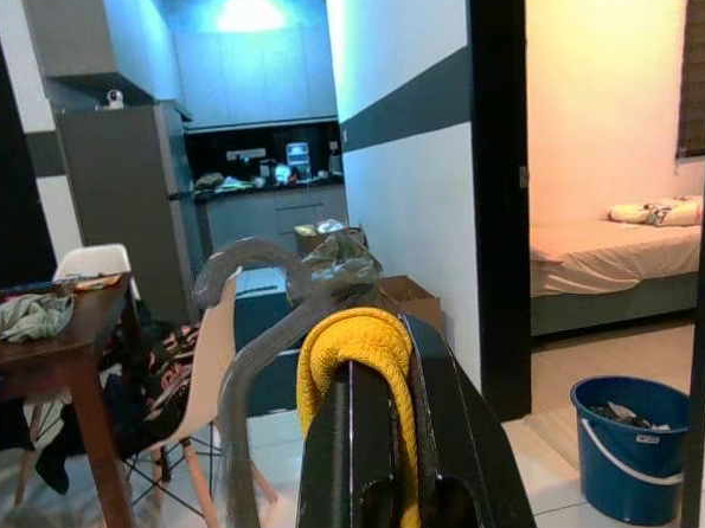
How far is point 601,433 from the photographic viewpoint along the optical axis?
1.156 meters

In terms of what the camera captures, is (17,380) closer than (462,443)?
No

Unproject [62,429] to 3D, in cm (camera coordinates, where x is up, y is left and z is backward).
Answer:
(-34.8, 61.1, -99.9)

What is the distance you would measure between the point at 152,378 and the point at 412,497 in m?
1.045

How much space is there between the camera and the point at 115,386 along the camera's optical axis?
3.208ft

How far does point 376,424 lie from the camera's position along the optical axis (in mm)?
72

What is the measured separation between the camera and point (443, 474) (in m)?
0.067

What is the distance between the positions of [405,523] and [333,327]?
0.119ft

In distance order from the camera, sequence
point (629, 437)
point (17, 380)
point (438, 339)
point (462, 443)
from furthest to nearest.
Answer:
point (629, 437) → point (17, 380) → point (438, 339) → point (462, 443)

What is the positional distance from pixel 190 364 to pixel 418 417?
0.998 metres

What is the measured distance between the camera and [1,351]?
2.681 feet

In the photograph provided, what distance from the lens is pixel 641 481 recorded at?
1.127 m

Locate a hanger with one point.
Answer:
(251, 347)

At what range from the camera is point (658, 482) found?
1122 mm

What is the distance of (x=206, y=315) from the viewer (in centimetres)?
96.9

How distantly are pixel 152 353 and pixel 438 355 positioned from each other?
1.060m

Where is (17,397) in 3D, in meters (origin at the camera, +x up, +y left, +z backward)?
(-0.221, 0.557, -0.790)

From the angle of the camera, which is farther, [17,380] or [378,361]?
[17,380]
